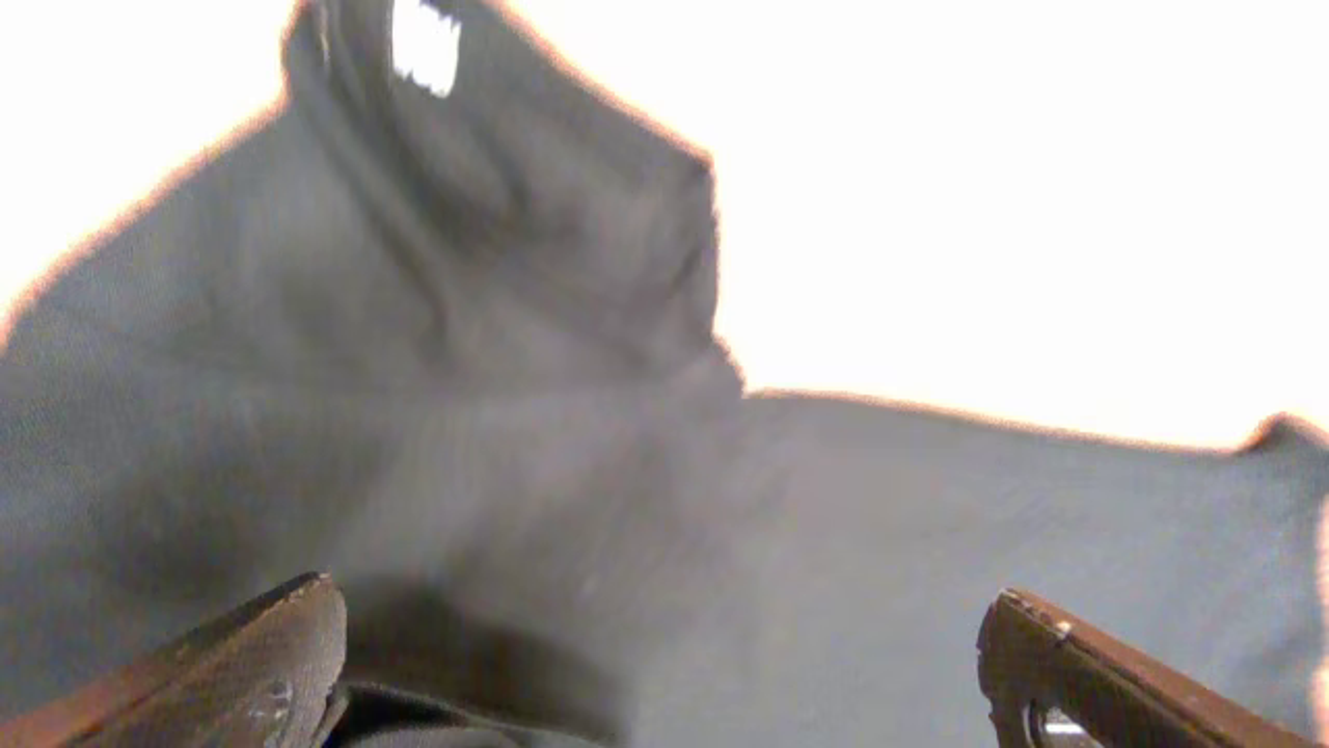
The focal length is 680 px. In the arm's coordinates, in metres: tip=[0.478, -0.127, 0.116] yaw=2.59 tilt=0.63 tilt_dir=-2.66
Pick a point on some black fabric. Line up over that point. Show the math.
Black fabric: at (376, 377)
Where the gripper would land: (524, 511)
Error right in the image ≈ -0.044 m
Error up in the image ≈ 0.040 m
Image right, in the arm's axes = (cos(yaw), sin(yaw)) = (cos(2.59), sin(2.59)) = (-0.852, 0.524)
Image up, in the arm's axes = (-sin(yaw), cos(yaw)) = (-0.524, -0.852)
Move = error right · image right + error up · image up = -0.044 · (-0.852, 0.524) + 0.040 · (-0.524, -0.852) = (0.017, -0.057) m
Target = tip + move = (0.478, -0.127) + (0.017, -0.057) = (0.495, -0.184) m
Distance to move = √(0.017² + (-0.057)²) = 0.059 m
Already lined up (within 0.02 m)? 0.059 ≥ 0.02, so no
